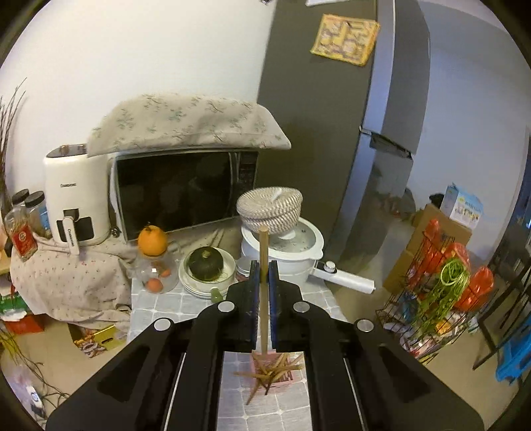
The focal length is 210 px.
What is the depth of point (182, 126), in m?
0.445
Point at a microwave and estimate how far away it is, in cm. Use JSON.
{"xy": [172, 190], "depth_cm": 52.9}
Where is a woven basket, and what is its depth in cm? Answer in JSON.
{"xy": [271, 207], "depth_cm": 49.0}
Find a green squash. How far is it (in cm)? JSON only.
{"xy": [205, 261], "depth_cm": 53.4}
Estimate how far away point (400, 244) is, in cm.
167.5
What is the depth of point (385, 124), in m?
0.503
